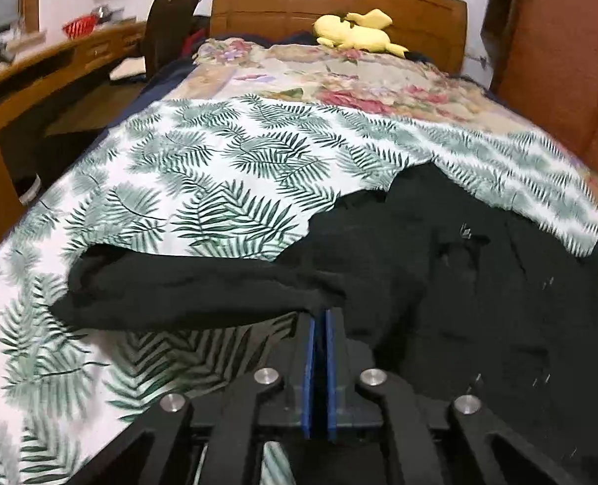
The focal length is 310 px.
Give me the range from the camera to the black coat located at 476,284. About 30.2cm.
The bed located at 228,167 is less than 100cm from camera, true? Yes.
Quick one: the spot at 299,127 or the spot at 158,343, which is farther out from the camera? The spot at 299,127.
